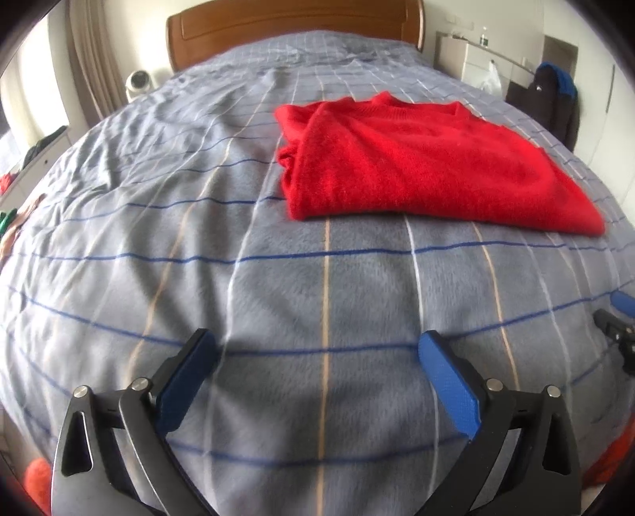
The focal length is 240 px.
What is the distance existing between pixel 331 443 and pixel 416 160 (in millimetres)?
166

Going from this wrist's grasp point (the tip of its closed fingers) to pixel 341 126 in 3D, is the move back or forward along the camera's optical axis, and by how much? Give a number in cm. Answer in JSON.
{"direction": "forward", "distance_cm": 3.4}

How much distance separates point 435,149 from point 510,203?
70 millimetres

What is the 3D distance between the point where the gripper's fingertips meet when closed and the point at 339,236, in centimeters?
5.2

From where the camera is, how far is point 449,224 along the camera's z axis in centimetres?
13.8

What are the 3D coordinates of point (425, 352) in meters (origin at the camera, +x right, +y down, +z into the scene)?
(0.045, 0.037, 0.089)

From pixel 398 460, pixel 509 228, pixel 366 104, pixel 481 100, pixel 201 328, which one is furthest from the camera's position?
pixel 481 100

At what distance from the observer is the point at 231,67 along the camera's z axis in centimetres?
84.1

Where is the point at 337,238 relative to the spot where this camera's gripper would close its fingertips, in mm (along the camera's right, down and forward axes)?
(12, -48, 3)

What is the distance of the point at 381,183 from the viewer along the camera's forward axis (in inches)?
5.42

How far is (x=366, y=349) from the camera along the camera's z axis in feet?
0.317

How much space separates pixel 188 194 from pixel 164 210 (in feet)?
0.074

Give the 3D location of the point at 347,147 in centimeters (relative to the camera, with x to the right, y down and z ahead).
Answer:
(2.1, -7.9, 15.2)

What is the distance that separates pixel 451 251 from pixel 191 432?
16.1 centimetres

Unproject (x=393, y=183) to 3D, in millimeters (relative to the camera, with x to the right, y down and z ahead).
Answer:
(47, -48, 137)

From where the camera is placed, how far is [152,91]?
82.1cm

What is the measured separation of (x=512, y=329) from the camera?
0.093 m

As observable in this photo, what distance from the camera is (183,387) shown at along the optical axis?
0.228ft

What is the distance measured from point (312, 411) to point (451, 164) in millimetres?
181

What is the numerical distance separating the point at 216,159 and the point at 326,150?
11.5 cm

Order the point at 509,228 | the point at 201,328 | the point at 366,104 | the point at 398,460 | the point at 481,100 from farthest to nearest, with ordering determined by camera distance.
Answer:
1. the point at 481,100
2. the point at 366,104
3. the point at 509,228
4. the point at 201,328
5. the point at 398,460

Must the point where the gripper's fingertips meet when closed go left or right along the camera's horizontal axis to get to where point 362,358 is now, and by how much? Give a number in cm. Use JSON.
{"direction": "right", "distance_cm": 2.0}

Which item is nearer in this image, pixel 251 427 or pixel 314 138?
pixel 251 427

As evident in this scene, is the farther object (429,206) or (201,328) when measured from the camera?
(429,206)

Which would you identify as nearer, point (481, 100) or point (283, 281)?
point (283, 281)

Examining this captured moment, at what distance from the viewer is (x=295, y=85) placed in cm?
38.7

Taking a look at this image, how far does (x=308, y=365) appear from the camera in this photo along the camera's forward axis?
0.093m
